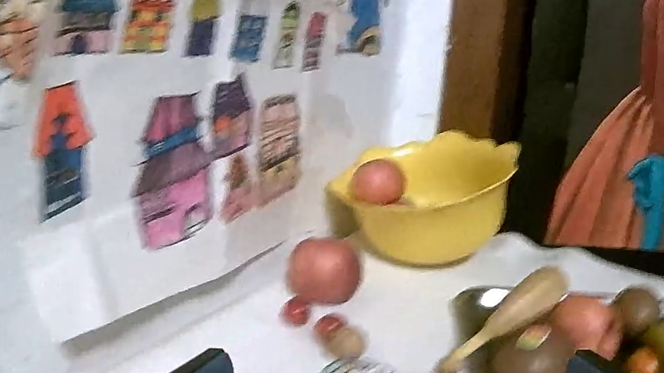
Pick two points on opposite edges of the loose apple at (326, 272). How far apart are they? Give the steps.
Physical size ~ 7.0 cm
Opposite edges: (286, 272), (361, 272)
Size in pixels = 361 - 286 = 75 px
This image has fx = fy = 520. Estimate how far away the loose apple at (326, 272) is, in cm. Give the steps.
Distance from the camera = focal length * physical size / size in pixels = 520 * 7.0 / 75 = 48.5 cm
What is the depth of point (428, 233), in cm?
55.2
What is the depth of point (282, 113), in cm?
48.5
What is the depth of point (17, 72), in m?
0.22
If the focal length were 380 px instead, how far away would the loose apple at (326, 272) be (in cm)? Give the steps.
Distance from the camera = focal length * physical size / size in pixels = 380 * 7.0 / 75 = 35.5 cm
